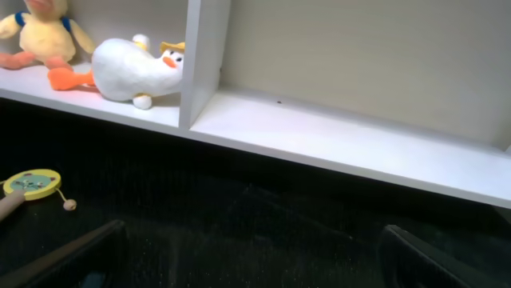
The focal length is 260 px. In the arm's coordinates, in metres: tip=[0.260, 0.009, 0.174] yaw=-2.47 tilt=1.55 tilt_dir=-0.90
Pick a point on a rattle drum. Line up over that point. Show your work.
Rattle drum: at (29, 184)
Going straight down, the gripper lands: below the image
Offset right in the image ≈ -0.229 m
Offset up in the image ≈ 0.154 m
Image right, in the arm's axes = (cos(yaw), sin(yaw)) = (cos(-2.47), sin(-2.47)) = (-0.783, -0.622)
Image up, in the arm's axes = (-sin(yaw), cos(yaw)) = (0.622, -0.783)
Move = offset right × image right + offset up × image up = -0.229 × (-0.783, -0.622) + 0.154 × (0.622, -0.783) = (0.275, 0.022) m
New position = tip + move = (0.260, 0.009) + (0.275, 0.022) = (0.535, 0.031) m
Distance to move = √(0.275² + 0.022²) = 0.276 m
Lined up before moving (within 0.02 m)? 0.276 ≥ 0.02, so no
